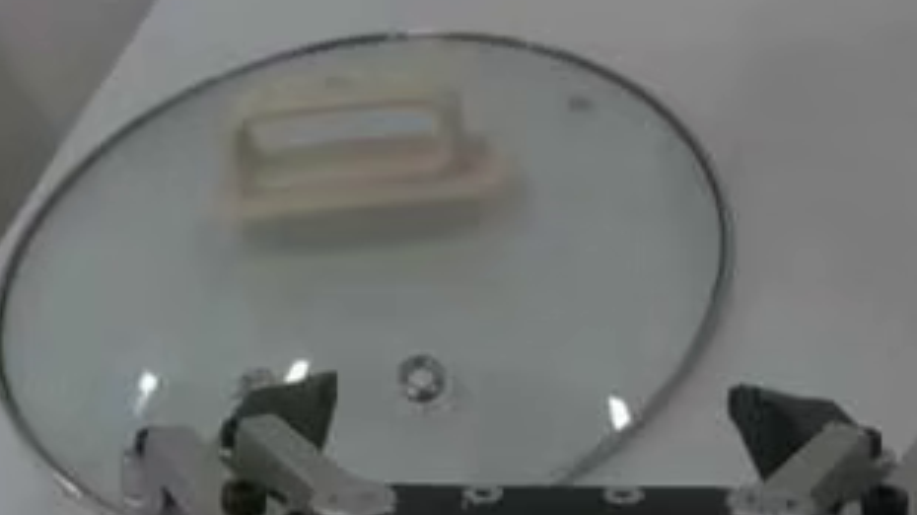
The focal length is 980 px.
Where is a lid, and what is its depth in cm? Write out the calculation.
Position in the image: (415, 214)
Endpoints: (2, 289), (728, 240)
Apparent size = √((728 − 2)² + (289 − 240)²) = 728 px
Physical size ≈ 27.5 cm
Depth = focal length × physical size ÷ apparent size = 980 × 27.5 ÷ 728 = 37.0 cm
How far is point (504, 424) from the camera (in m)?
0.304
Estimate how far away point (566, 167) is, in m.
0.399
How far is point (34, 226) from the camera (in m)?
0.394
